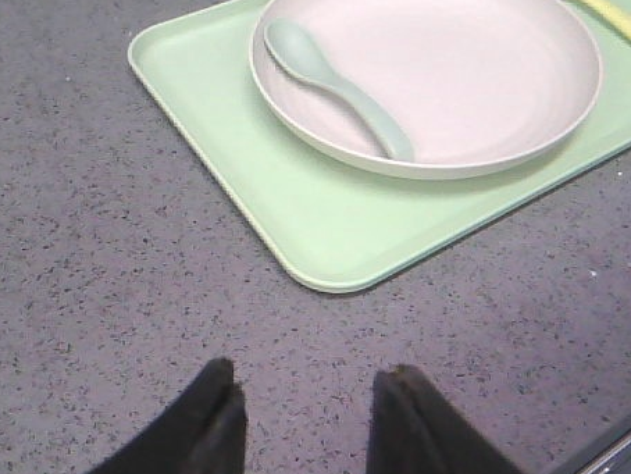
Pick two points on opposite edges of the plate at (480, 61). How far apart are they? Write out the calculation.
True size ≈ 21.9 cm
Edge pixels: (250, 67), (601, 67)
Apparent size = 601 − 250 = 351 px
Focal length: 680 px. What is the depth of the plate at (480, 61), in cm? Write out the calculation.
Distance = focal length × true size ÷ apparent size = 680 × 21.9 ÷ 351 = 42.4 cm
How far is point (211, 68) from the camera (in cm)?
47.0
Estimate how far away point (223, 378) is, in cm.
10.8
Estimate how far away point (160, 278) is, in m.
0.361
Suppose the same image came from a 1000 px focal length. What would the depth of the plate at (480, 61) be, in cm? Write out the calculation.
Distance = focal length × true size ÷ apparent size = 1000 × 21.9 ÷ 351 = 62.4 cm
